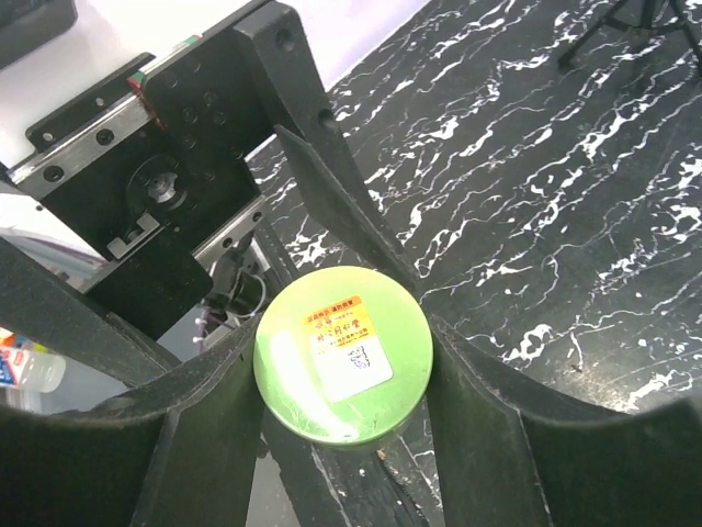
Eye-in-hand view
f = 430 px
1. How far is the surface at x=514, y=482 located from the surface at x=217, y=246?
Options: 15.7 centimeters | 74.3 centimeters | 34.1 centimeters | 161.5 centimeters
15.7 centimeters
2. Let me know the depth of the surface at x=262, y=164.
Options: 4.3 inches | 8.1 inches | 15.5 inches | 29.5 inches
29.5 inches
